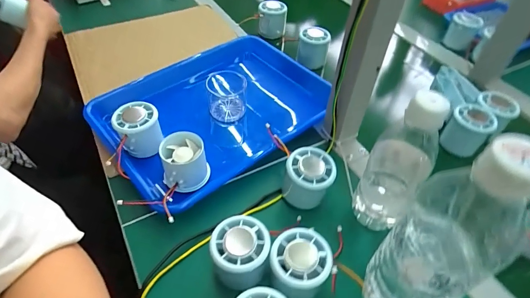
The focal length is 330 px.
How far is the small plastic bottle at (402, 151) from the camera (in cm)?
33.7
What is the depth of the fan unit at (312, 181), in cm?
39.1
